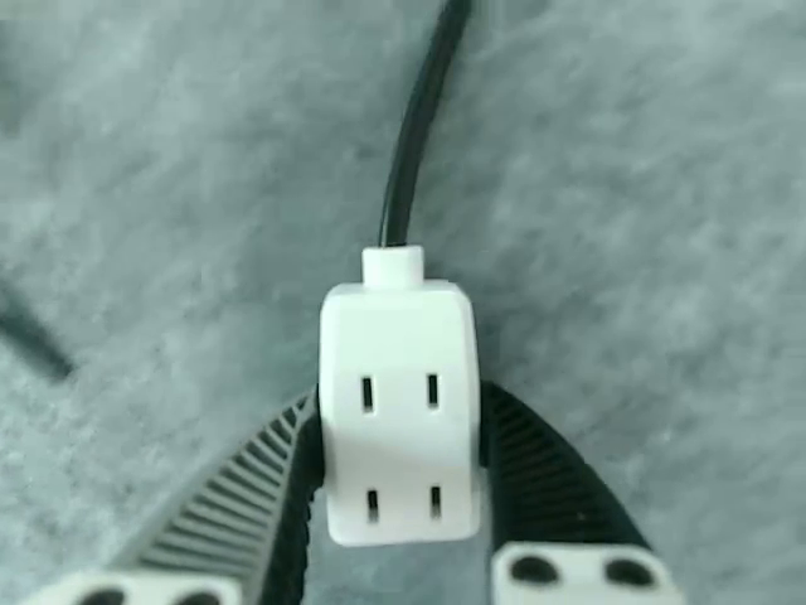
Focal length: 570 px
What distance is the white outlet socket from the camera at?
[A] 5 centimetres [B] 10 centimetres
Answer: B
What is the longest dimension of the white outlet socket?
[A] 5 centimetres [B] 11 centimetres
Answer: A
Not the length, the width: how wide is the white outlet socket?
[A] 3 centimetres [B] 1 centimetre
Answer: A
